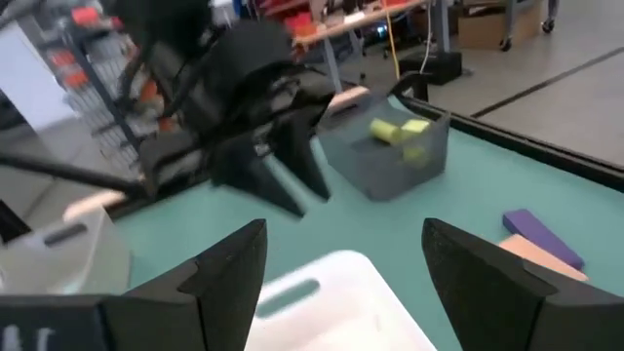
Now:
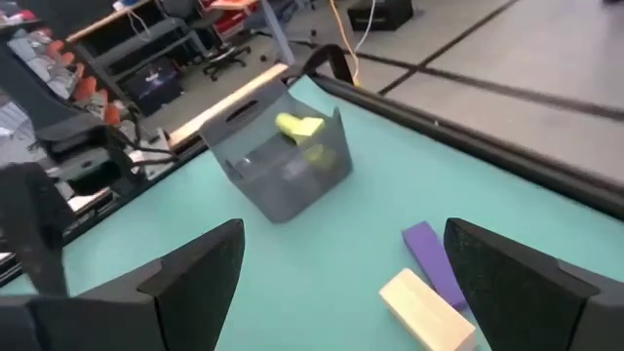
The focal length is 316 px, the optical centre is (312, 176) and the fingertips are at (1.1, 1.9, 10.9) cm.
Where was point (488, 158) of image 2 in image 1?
[578, 170]
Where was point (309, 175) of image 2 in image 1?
[403, 169]
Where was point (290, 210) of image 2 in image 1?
[386, 193]
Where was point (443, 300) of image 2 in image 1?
[557, 259]
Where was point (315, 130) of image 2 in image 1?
[423, 128]
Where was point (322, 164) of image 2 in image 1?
[419, 161]
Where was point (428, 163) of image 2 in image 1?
[517, 170]
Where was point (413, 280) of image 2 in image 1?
[526, 243]
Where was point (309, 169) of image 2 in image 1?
[404, 165]
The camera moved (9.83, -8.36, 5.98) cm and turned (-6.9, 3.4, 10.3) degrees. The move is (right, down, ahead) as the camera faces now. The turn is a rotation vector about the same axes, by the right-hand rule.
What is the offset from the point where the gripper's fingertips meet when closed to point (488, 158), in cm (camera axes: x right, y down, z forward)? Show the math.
Match in image 1: (578, 170)
Lens distortion: small
With the camera's turn undone = (578, 170) rotated by (6.9, -3.4, -10.3) degrees = (543, 88)
Parallax in y = 88 - 158 = -70 px
Pixels from centre = 88 - 176 = -88 px
Depth = (focal length × move down - pixels from centre × move ahead) / parallax = (316 × (-8.36) - (-88) × 5.98) / (-70) = (-2641.76 - (-526.24)) / (-70) = -2115.52 / (-70) = 30.2 cm
Right of the camera = (x - centre x) × depth / focal length = (488 - 312) × 30.2 / 316 = 16.8 cm
Down from the camera = (y - centre y) × depth / focal length = (158 - 176) × 30.2 / 316 = -1.7 cm
Offset = (right, down, depth) - fingertips = (16.8, -1.7, 30.2) - (1.1, 1.9, 10.9) = (15.7, -3.6, 19.3) cm
Is that point where the fingertips would close? no
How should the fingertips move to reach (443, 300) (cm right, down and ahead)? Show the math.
Match in image 1: (557, 259)
Lens distortion: small
With the camera's turn undone = (557, 259) rotated by (6.9, -3.4, -10.3) degrees = (532, 176)
Parallax in y = 176 - 300 = -124 px
Pixels from centre = 176 - 176 = 0 px
Depth = (focal length × move down - pixels from centre × move ahead) / parallax = (316 × (-8.36) - 0 × 5.98) / (-124) = (-2641.76 - 0) / (-124) = -2641.76 / (-124) = 21.3 cm
Right of the camera = (x - centre x) × depth / focal length = (443 - 312) × 21.3 / 316 = 8.8 cm
Down from the camera = (y - centre y) × depth / focal length = (300 - 176) × 21.3 / 316 = 8.4 cm
Offset = (right, down, depth) - fingertips = (8.8, 8.4, 21.3) - (1.1, 1.9, 10.9) = (7.7, 6.5, 10.4) cm
Is that point where the fingertips would close? no
